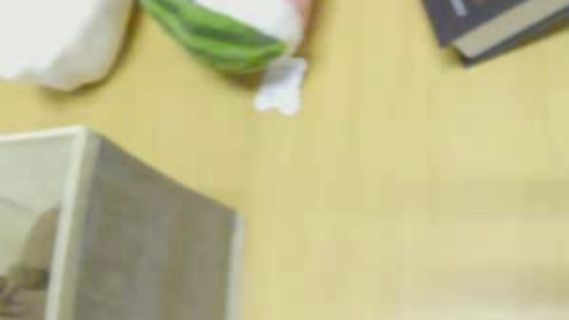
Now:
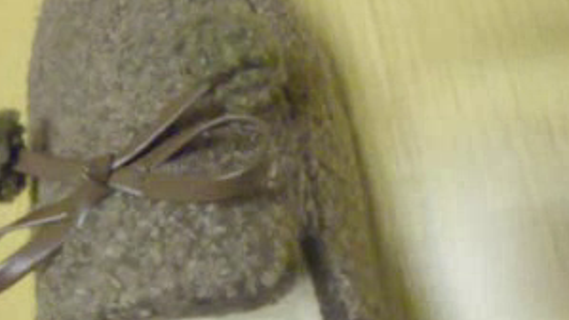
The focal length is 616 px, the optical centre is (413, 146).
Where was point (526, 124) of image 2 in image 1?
out of view
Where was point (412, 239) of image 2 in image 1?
out of view
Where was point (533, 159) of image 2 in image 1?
out of view
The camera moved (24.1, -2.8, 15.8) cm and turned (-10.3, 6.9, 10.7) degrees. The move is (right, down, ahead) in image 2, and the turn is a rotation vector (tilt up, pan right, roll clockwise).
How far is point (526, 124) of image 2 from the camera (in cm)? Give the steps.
In image 1: out of view, so can't triangulate
Depth by eye ≈ 18.2 cm
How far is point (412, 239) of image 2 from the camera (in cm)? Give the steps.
In image 1: out of view, so can't triangulate
Depth by eye ≈ 17.8 cm
